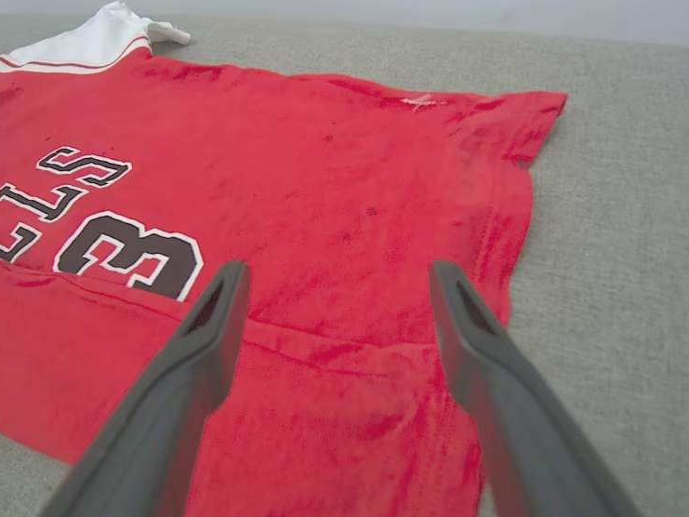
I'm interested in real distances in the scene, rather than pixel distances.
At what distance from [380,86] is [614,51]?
162mm

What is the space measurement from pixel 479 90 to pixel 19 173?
0.294m

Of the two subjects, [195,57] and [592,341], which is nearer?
[592,341]

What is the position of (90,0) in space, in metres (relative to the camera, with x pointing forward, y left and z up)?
(0.645, 0.379, 0.385)

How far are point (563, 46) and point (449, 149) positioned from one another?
0.463 feet

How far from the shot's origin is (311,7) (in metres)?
0.544

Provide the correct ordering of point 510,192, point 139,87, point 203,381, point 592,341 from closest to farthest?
point 203,381
point 592,341
point 510,192
point 139,87

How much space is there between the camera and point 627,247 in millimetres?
199

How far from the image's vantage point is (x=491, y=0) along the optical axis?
0.470 m

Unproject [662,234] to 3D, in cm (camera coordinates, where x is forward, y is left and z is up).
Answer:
(20.1, -14.1, 1.1)

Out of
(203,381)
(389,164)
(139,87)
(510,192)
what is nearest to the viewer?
(203,381)

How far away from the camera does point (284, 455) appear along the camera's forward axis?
168 mm

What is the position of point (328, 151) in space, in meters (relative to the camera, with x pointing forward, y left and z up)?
(0.252, 0.009, 0.061)

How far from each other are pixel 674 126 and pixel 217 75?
0.915 ft

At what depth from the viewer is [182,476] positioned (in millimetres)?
68

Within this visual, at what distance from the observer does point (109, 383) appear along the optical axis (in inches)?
7.54

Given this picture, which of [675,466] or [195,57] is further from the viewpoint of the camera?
[195,57]

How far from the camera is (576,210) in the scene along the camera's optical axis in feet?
0.699

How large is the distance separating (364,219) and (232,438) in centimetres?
11.3

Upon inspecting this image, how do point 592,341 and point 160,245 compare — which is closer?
point 592,341

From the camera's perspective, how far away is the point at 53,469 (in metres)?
0.181

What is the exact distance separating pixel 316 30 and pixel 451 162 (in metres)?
0.194

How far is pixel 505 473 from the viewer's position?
6.9 cm
